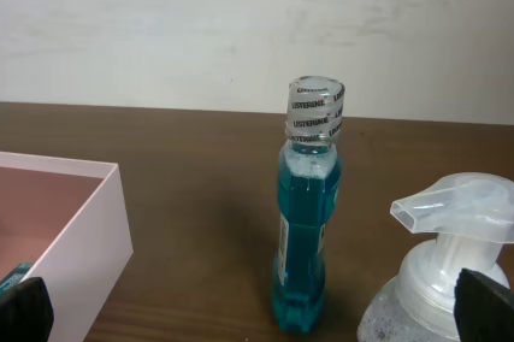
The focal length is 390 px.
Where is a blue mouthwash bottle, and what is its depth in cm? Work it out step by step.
Location: (308, 158)
Edge pixels: (279, 202), (334, 205)
Size in the image = √((334 − 279)² + (205 − 202)²) = 55 px
True size ≈ 3.2 cm
Distance = focal length × true size / size in the image = 390 × 3.2 / 55 = 22.7 cm
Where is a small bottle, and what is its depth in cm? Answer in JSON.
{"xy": [477, 208], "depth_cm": 13.8}
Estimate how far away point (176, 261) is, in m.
0.341
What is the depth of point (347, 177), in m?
0.464
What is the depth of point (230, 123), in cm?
59.2
